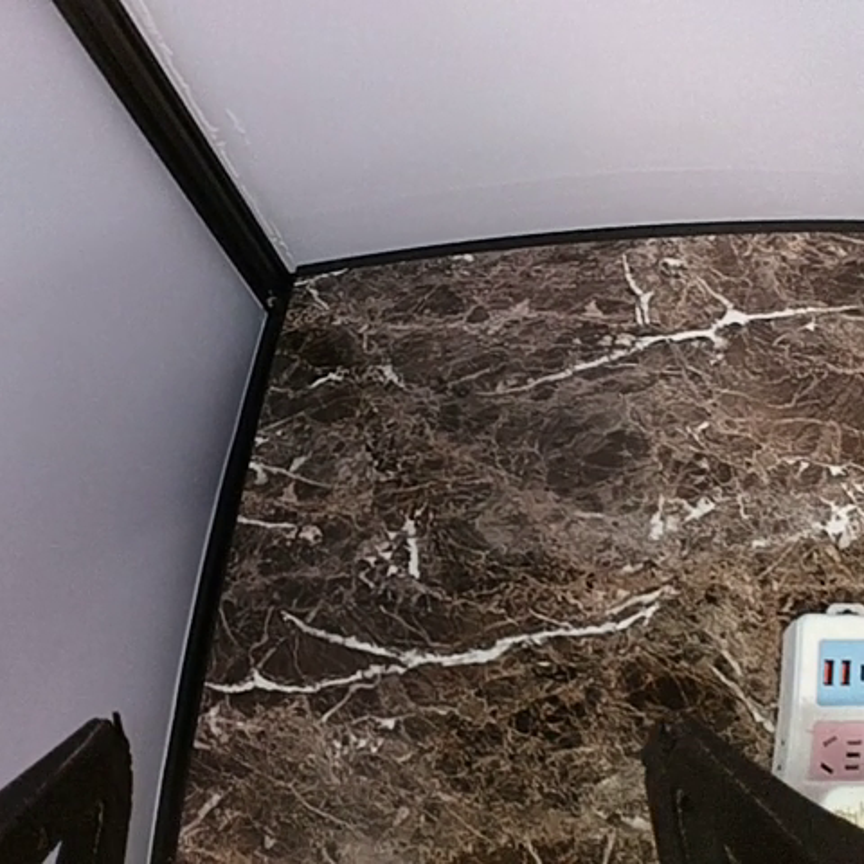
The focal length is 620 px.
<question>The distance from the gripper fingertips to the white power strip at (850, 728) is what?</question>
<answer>273 millimetres</answer>
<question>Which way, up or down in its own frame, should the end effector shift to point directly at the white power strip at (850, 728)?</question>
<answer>down</answer>
